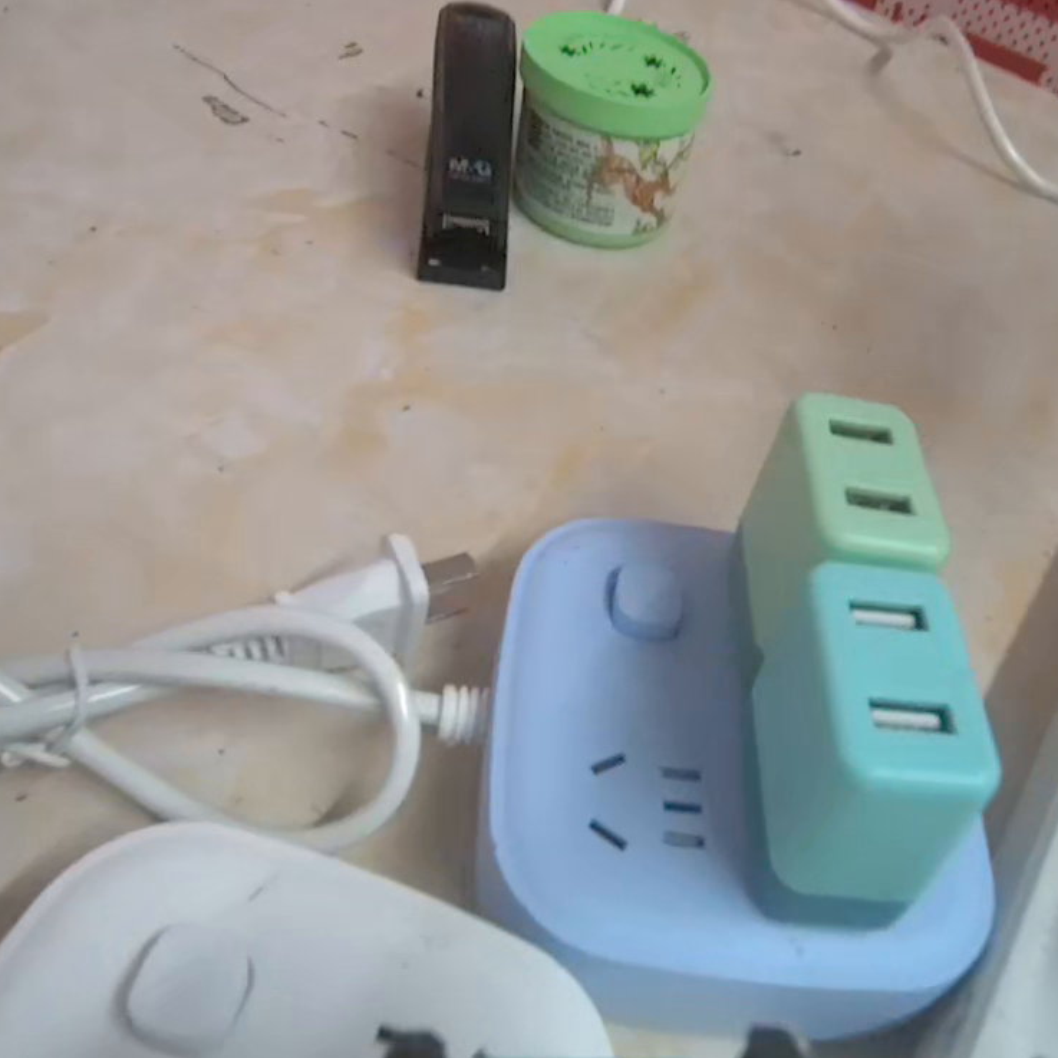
- Is the canister over 4 cm across? (yes/no)
- yes
- In camera terms, the target is the stapler at (470, 152): what left/right, up/down and forward/back move should the canister at (606, 135) make to get there? Answer in cm. Roughly is fine.
- left 4 cm, down 1 cm and back 1 cm
